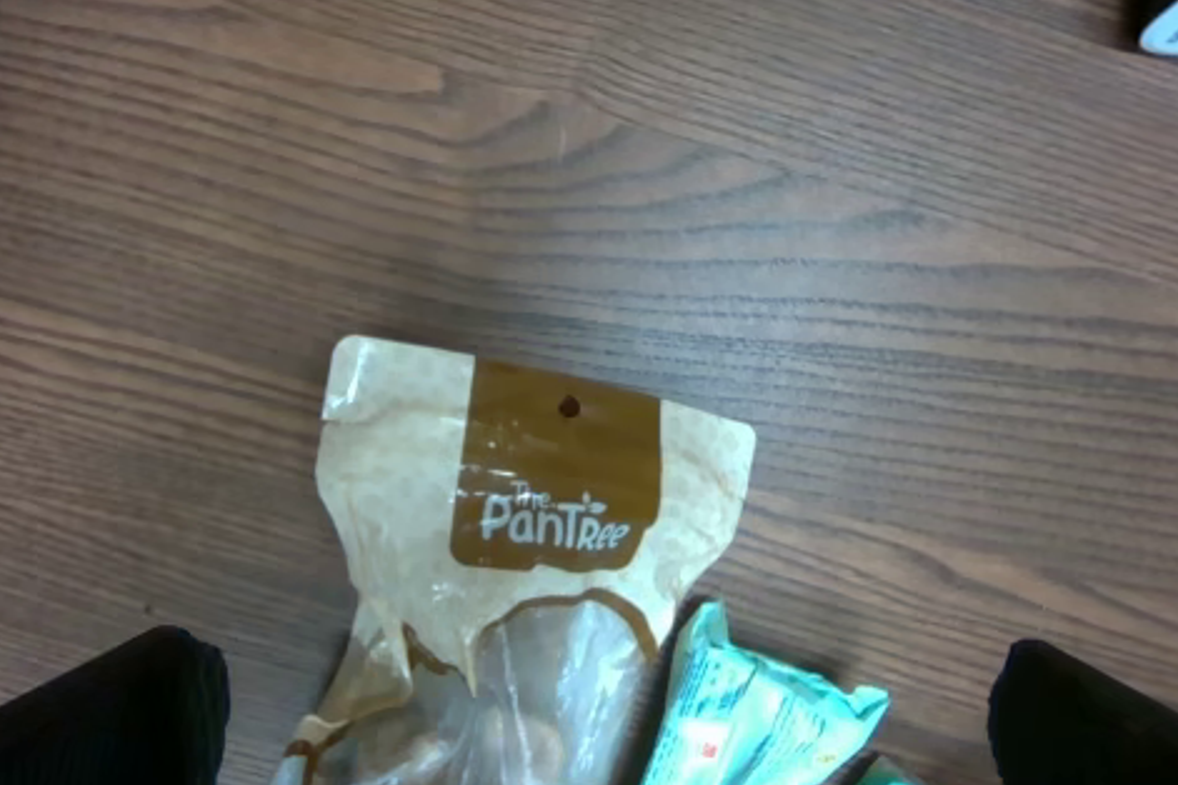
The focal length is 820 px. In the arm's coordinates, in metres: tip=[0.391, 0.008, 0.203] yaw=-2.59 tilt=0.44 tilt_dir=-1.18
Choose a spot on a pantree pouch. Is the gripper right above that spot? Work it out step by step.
Pantree pouch: at (533, 491)
Going straight down, the gripper lands at: (558, 488)
Gap right in the image ~ -0.008 m
Gap up in the image ~ -0.001 m
Image right, in the arm's axes = (cos(yaw), sin(yaw)) = (cos(-2.59), sin(-2.59)) = (-0.852, -0.524)
Image up, in the arm's axes = (-sin(yaw), cos(yaw)) = (0.524, -0.852)
Move = gap right * image right + gap up * image up = -0.008 * (-0.852, -0.524) + (-0.001) * (0.524, -0.852) = (0.006, 0.005) m
New position = tip + move = (0.391, 0.008) + (0.006, 0.005) = (0.397, 0.013) m
Distance to move = sqrt(0.006**2 + 0.005**2) = 0.008 m
Lined up (within 0.02 m)? 0.008 < 0.02, so yes
